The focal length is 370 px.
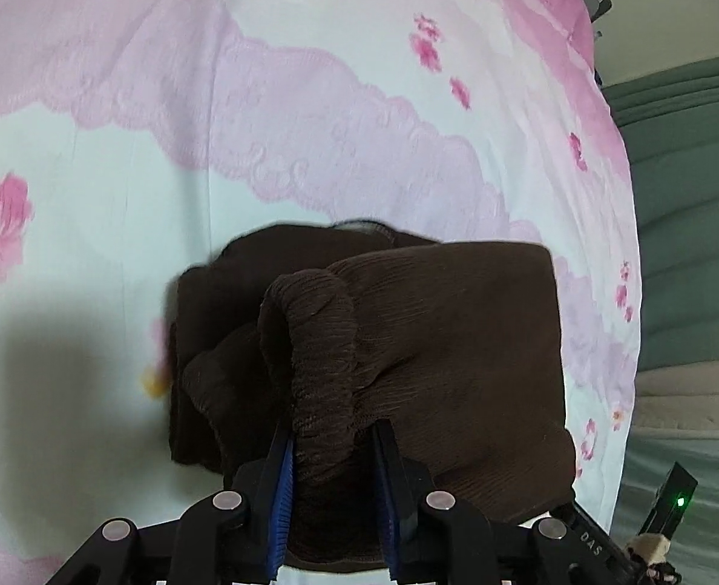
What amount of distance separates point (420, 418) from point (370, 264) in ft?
0.176

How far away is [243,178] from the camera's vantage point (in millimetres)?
215

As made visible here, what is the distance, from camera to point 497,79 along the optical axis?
0.389 m

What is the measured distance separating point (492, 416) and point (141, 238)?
19.3cm

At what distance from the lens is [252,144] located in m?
0.218

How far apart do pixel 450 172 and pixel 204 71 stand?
0.210m

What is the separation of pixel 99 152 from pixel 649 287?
5.895 feet

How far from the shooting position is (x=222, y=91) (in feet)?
0.675

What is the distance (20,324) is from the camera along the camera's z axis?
5.19 inches

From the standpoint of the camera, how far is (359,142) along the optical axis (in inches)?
10.07

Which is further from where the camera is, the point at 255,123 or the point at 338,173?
the point at 338,173

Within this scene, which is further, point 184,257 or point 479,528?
point 184,257

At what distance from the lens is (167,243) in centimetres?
18.8

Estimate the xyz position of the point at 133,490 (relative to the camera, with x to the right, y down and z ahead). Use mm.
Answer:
(-128, 109, 160)

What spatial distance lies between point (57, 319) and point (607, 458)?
0.860 meters

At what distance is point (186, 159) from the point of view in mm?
193

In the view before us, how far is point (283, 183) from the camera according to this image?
22.9 cm

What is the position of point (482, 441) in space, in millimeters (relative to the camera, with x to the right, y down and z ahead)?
(47, 55, 127)

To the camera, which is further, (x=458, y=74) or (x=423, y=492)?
(x=458, y=74)

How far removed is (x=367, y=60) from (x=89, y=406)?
1.019ft

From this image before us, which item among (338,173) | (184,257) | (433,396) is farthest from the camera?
(338,173)

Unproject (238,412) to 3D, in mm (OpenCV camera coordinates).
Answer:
(-42, 41, 118)

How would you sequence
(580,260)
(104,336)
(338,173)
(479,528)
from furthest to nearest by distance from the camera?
1. (580,260)
2. (338,173)
3. (104,336)
4. (479,528)
